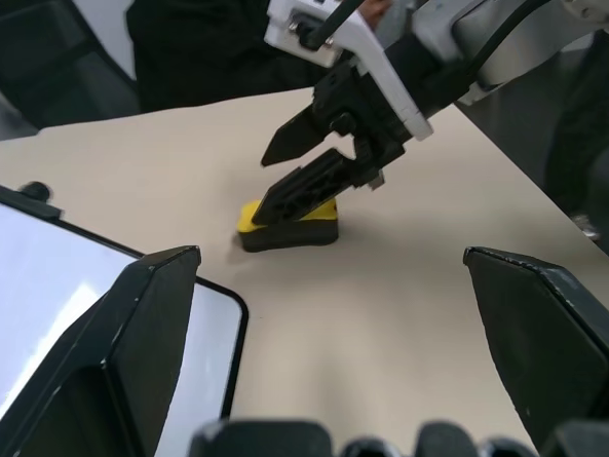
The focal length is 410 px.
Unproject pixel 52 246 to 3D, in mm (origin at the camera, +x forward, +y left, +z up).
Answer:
(187, 118, -9)

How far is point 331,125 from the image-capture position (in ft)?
0.781

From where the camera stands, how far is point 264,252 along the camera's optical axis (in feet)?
0.956

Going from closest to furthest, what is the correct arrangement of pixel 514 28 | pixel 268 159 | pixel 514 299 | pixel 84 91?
pixel 514 299 → pixel 514 28 → pixel 268 159 → pixel 84 91

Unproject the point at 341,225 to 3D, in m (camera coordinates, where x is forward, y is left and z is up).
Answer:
(0.305, -0.028, 0.002)

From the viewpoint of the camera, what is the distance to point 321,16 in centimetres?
19.2

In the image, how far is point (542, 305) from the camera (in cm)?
7.1

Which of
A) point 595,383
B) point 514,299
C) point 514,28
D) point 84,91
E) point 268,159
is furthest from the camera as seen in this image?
point 84,91

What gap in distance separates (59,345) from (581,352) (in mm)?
80

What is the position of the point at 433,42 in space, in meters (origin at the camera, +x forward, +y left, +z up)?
(0.206, -0.066, 0.096)

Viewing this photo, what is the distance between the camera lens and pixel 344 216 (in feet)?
1.029

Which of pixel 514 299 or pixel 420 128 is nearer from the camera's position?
pixel 514 299

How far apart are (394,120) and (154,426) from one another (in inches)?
7.74

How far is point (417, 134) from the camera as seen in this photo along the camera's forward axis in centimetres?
22.2

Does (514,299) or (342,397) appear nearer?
(514,299)

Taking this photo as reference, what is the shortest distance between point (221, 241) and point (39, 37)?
2.609 ft

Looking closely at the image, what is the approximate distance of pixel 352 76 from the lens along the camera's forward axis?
8.61 inches

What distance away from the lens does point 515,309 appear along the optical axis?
0.080 meters

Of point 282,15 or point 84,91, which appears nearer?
point 282,15

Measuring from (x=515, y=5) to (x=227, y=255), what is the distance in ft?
0.737

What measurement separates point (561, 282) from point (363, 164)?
178mm

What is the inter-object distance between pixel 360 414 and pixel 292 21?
191mm

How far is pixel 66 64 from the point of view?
82.9cm
